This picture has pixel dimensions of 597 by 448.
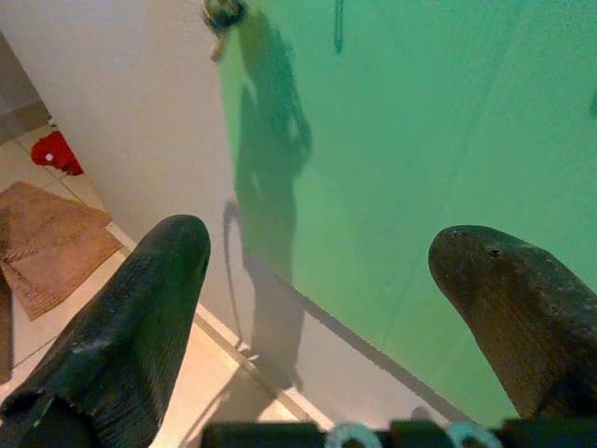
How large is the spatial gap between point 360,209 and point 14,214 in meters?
1.182

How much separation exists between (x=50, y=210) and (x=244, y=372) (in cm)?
73.2

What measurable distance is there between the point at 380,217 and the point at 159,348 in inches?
6.75

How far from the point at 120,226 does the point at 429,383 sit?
79.7cm

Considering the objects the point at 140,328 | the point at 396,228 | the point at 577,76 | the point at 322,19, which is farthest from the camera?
the point at 396,228

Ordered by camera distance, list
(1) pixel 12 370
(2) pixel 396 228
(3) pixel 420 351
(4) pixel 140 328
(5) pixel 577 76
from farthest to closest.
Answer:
(1) pixel 12 370 > (3) pixel 420 351 > (2) pixel 396 228 > (5) pixel 577 76 > (4) pixel 140 328

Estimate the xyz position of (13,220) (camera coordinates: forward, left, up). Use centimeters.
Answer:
(104.3, 79.4, -0.2)

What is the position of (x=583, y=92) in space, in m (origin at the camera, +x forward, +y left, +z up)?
(0.122, -0.093, 0.041)

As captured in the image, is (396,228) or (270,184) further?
(270,184)

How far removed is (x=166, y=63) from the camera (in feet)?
1.008

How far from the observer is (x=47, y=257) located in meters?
0.954

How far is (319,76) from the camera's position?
19.4 centimetres

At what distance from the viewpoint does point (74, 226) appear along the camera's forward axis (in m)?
1.005

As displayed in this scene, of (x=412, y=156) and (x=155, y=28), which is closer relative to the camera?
(x=412, y=156)

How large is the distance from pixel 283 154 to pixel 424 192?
10.2 cm

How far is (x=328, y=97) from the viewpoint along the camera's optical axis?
197 millimetres

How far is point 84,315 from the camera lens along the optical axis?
6.2cm

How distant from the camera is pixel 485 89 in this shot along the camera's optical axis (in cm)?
14.2

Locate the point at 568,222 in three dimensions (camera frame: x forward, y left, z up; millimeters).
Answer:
(148, -107, -1)

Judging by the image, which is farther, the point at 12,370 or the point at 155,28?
the point at 12,370

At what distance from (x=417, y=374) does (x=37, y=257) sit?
1013 mm

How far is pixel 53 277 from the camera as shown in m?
0.918

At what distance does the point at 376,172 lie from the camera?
203 millimetres
